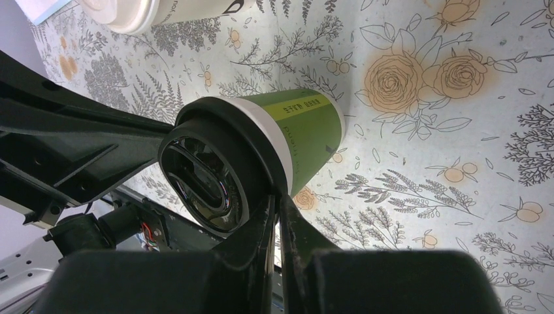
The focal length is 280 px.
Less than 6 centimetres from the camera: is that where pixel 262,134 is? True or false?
False.
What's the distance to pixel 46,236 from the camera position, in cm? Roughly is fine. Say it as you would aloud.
Forty-four centimetres.
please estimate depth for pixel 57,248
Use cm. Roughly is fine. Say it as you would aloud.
Forty-four centimetres.
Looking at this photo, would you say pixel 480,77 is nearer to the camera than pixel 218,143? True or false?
False.
